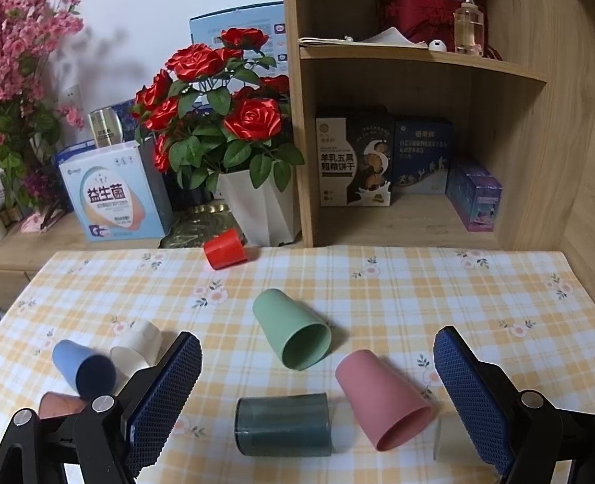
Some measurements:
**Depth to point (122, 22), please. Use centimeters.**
68.3 centimeters

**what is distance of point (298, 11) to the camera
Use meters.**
0.387 meters

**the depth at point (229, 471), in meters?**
0.275 meters

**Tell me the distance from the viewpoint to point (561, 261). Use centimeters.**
48.7 centimeters

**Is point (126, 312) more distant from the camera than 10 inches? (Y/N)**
Y

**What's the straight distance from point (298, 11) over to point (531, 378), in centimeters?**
60.7 centimeters

